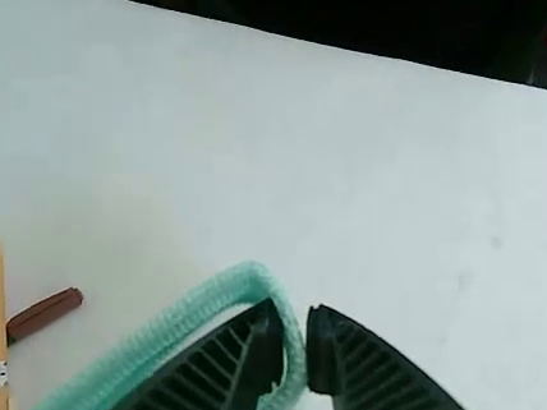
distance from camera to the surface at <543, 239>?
It's roughly 34.1 centimeters from the lens.

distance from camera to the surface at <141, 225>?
It's roughly 36.9 centimeters from the lens.

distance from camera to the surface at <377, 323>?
It's roughly 33.1 centimeters from the lens.

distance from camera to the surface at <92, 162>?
It's roughly 38.8 centimeters from the lens.

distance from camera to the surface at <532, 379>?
It's roughly 31.3 centimeters from the lens.

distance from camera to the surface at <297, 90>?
It's roughly 39.5 centimeters from the lens.

